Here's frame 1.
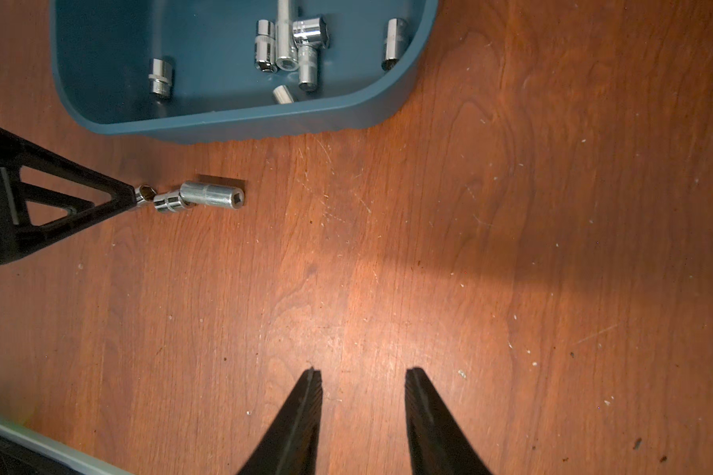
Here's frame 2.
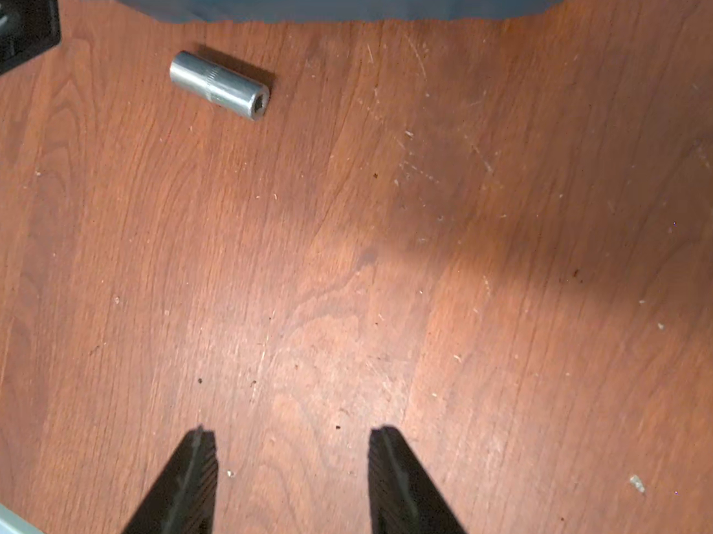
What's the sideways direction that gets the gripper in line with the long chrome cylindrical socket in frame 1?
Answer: Left
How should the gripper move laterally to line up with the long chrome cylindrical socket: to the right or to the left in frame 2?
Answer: Left
